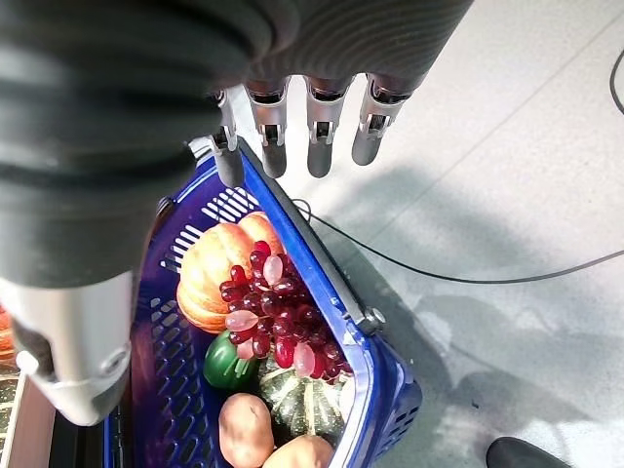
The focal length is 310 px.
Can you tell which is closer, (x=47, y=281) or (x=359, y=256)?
(x=47, y=281)

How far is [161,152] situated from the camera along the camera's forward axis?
0.186 feet

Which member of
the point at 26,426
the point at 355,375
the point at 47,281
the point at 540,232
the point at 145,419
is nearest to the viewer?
the point at 47,281

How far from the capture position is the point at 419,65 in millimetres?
91

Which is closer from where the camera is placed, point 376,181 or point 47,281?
point 47,281

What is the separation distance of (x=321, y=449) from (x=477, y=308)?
365mm

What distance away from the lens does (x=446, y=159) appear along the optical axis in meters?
0.713

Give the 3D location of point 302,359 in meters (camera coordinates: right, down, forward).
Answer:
(0.005, 0.110, 0.309)

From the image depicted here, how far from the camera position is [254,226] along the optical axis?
1.522 ft

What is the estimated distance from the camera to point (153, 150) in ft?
0.181

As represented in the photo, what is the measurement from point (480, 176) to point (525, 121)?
0.157 m

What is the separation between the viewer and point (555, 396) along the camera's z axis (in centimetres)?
44.4

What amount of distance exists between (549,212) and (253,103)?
0.633 metres

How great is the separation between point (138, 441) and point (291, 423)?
175mm

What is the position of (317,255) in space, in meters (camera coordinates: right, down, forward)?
(0.017, 0.006, 0.260)

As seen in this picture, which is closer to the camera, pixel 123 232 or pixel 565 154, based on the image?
pixel 123 232

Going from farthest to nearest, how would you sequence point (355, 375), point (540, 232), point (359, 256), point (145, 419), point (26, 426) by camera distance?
1. point (359, 256)
2. point (540, 232)
3. point (145, 419)
4. point (26, 426)
5. point (355, 375)

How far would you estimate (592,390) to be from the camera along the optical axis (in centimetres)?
42.8

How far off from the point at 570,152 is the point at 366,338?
0.651m

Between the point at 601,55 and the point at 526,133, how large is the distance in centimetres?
23.0

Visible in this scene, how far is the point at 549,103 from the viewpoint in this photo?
653 mm

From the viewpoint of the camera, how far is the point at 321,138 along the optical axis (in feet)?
0.576

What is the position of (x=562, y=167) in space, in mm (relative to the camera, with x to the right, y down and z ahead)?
(500, -155, 587)
